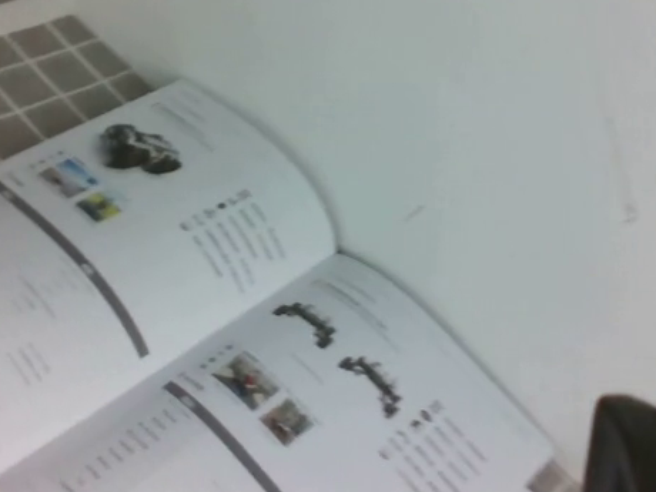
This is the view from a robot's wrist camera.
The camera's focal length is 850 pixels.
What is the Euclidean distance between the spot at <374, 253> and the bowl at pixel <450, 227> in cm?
I can't spot any bowl.
Does the thin glossy white book at pixel <186, 338> fall at a range of less than 70 centimetres from the camera?
yep
whats closer to the camera the spot at <3, 445> or the spot at <455, 314>
the spot at <3, 445>
Please compare the spot at <300, 472> and the spot at <444, 271> and say which is nearer to the camera.
the spot at <300, 472>
